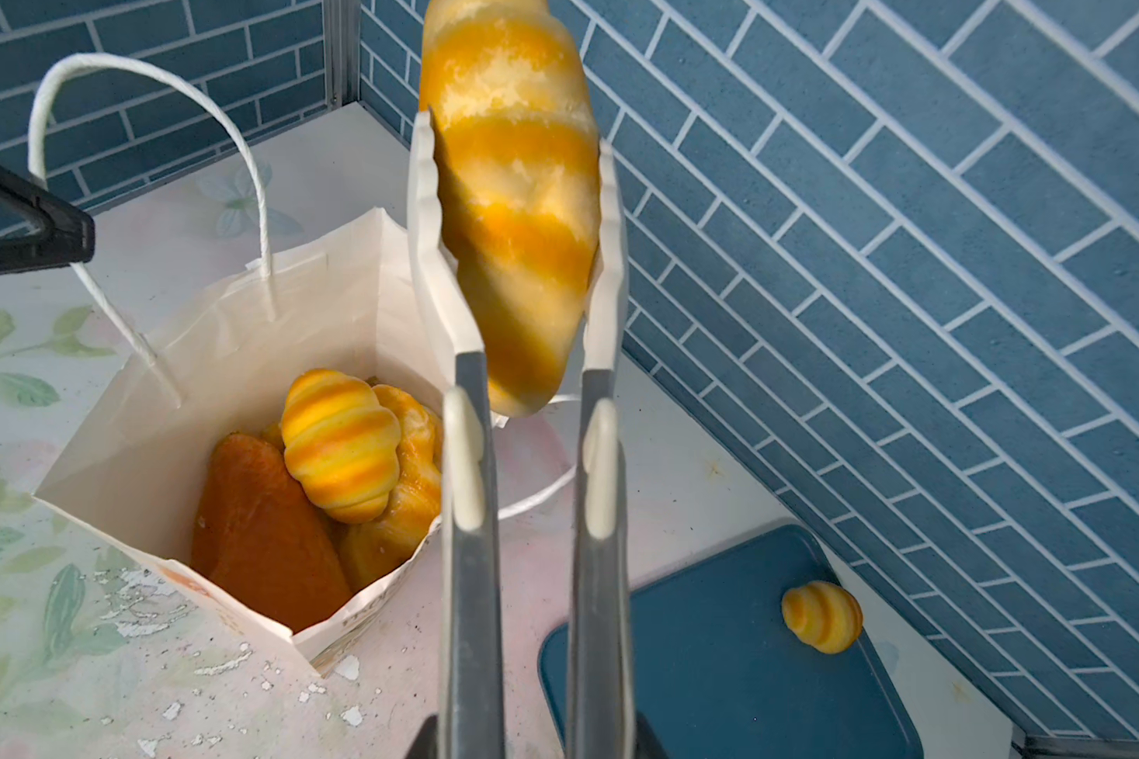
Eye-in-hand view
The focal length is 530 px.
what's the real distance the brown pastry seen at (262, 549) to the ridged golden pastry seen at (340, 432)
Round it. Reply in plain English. A straight line from the brown pastry seen at (262, 549) to the ridged golden pastry seen at (340, 432) would be 0.08 m long.
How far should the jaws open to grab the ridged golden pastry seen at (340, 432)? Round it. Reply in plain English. To grasp the ridged golden pastry seen at (340, 432), the gripper must open about 0.07 m.
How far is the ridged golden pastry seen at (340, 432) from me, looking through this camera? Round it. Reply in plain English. From the viewpoint of this photo, the ridged golden pastry seen at (340, 432) is 0.31 m away.
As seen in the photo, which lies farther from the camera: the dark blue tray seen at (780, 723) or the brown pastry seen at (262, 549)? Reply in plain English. Between the dark blue tray seen at (780, 723) and the brown pastry seen at (262, 549), the more distant from the lens is the dark blue tray.
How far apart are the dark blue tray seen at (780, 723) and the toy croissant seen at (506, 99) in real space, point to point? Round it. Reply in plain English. The real-world distance between the dark blue tray seen at (780, 723) and the toy croissant seen at (506, 99) is approximately 0.59 m.
